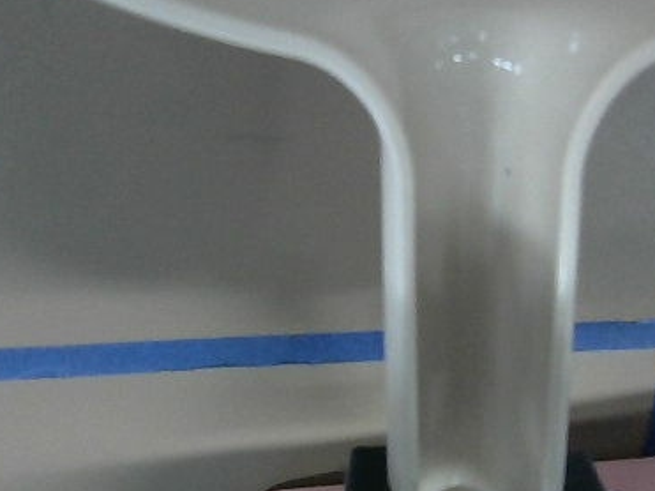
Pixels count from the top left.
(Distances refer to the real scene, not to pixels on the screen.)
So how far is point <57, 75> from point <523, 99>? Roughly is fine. approximately 0.10 m
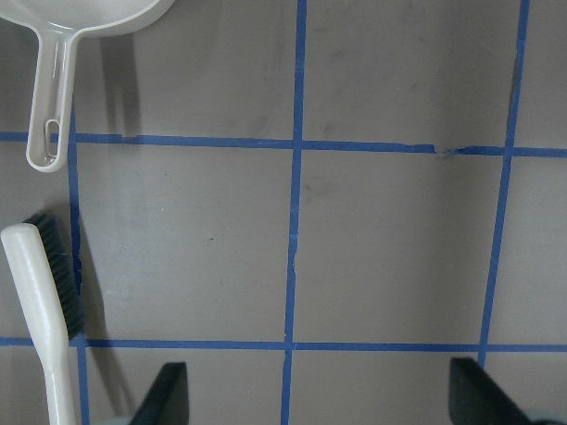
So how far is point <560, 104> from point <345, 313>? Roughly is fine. approximately 0.34 m
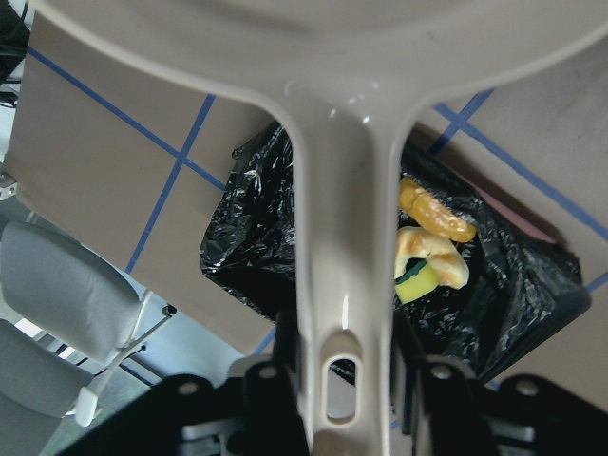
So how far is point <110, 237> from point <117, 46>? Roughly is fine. approximately 0.60 m
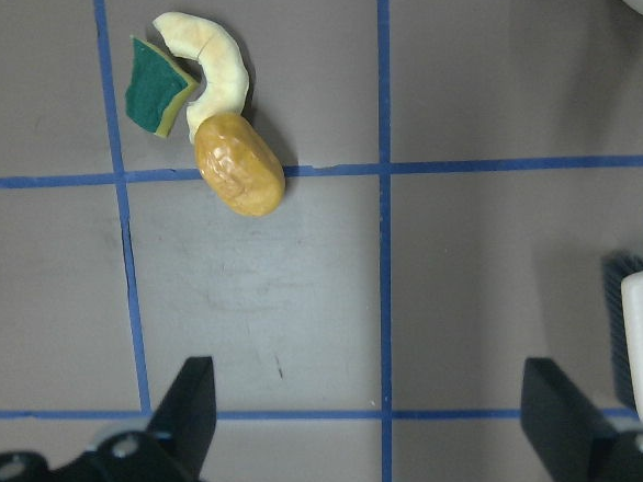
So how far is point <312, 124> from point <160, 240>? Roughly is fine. approximately 0.17 m
